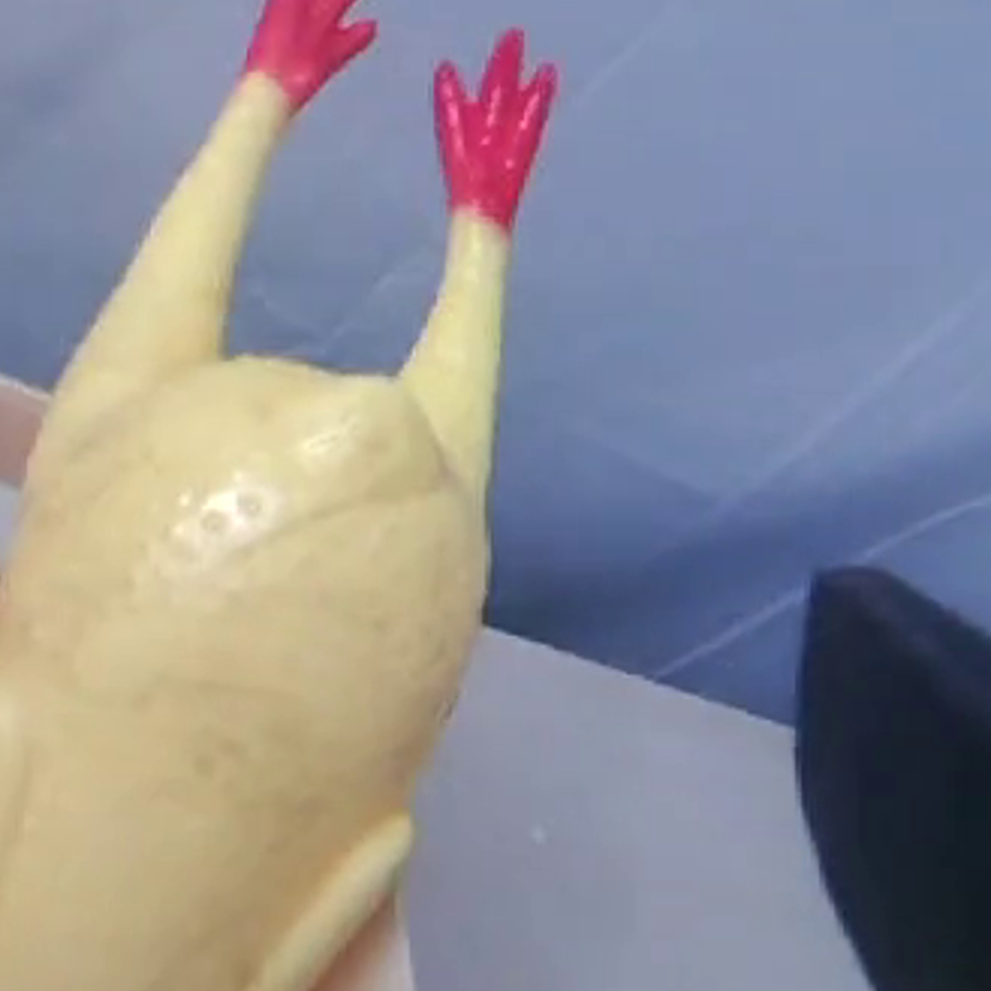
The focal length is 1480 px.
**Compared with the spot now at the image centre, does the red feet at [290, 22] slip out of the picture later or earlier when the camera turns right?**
Earlier

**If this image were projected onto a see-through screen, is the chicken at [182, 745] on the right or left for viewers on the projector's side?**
Left

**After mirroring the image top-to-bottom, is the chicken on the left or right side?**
Left

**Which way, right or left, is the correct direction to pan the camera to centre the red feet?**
Left

